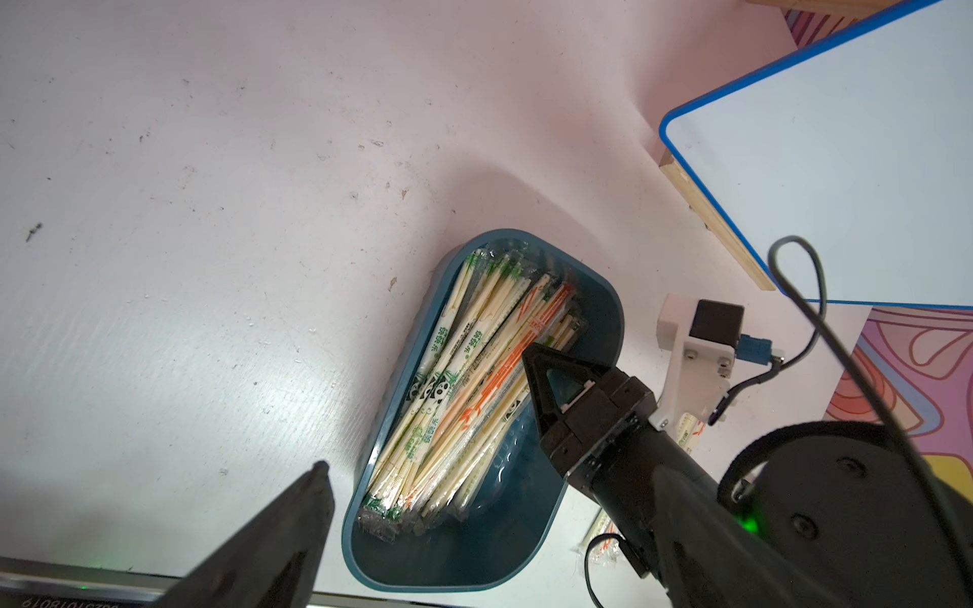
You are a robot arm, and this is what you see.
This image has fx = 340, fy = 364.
Query: After going 6 cm forward, am I still short of the shallow teal-blue plastic storage box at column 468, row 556? Reply YES or NO.
Result: YES
Query: How much should the hand move up or down, in its own frame, to line up with the shallow teal-blue plastic storage box? I need it in cm. Roughly is fine. Just the number. Count up as positive.
Result: -21
Query: Should the hand be moved left or right to match up with the shallow teal-blue plastic storage box?
Result: left
